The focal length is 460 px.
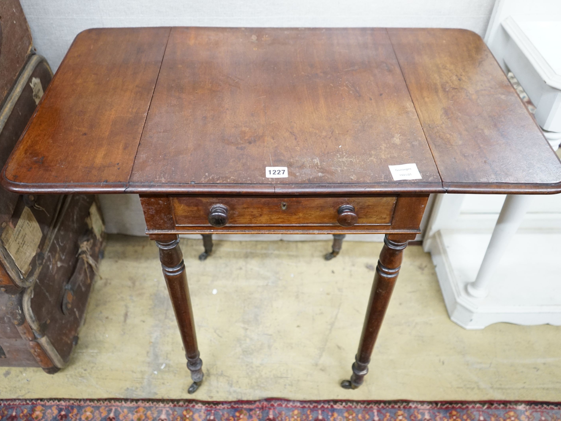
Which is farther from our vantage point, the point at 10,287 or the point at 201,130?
the point at 10,287

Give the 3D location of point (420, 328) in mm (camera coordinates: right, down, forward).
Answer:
(492, 413, 1630)

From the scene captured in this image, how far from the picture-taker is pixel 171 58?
122 cm

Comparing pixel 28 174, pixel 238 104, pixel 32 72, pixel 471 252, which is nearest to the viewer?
pixel 28 174

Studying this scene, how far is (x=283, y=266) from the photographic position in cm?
182

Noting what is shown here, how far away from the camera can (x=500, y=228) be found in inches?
53.4

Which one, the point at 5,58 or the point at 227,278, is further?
the point at 227,278

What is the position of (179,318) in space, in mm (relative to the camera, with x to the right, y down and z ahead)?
(-266, 284, 1231)

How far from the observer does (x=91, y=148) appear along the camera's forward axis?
3.15 ft

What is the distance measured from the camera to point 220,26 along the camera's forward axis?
142 cm

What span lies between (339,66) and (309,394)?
0.98 m

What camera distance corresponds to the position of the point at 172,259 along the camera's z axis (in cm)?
108

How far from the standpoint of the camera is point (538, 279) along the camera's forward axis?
165cm

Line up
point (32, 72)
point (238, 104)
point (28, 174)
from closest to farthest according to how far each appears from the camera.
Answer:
point (28, 174), point (238, 104), point (32, 72)

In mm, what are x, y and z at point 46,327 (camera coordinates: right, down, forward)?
(-678, 339, 1351)

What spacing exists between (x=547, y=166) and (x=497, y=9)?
25.4 inches

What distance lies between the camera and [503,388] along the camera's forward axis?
4.83 ft

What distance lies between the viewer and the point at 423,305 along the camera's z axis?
5.57ft

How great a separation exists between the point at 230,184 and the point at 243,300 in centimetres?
89

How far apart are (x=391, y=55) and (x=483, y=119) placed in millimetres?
324

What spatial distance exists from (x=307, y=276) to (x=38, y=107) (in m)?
1.09

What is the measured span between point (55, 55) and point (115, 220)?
0.67m

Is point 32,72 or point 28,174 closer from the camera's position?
point 28,174
